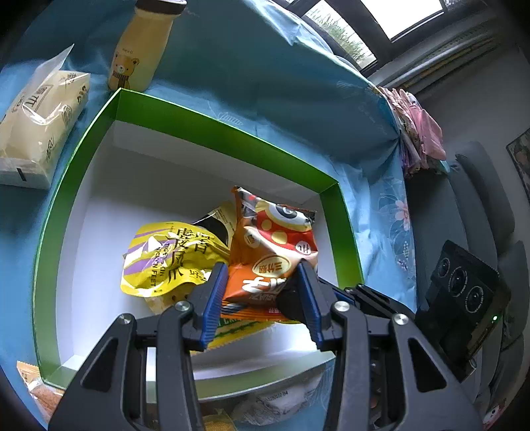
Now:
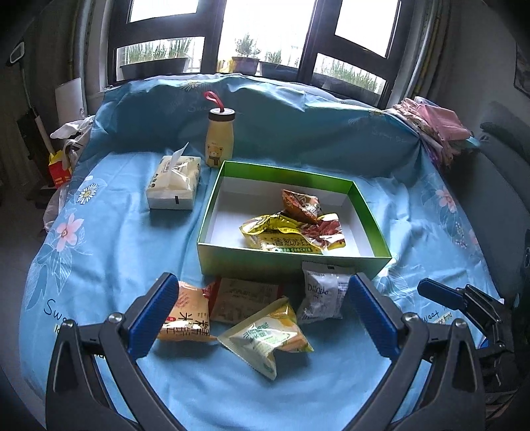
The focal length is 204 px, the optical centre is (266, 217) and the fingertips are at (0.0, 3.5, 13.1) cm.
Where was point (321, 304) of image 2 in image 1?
[275, 420]
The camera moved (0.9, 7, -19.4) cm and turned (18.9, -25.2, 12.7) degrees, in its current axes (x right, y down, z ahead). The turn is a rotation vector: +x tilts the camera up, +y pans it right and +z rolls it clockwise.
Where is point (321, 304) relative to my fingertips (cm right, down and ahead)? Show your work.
Match in image 1: (275, 420)
Lens distortion: too large to triangulate
Depth ≈ 21.9 cm
Right of the camera ≈ 6.6 cm
Down from the camera ≈ 10.4 cm
Offset = (right, down, depth) - fingertips = (6.6, 10.4, 21.9) - (0.0, 3.5, 13.1) = (6.6, 6.9, 8.8) cm
Between the fingers? no
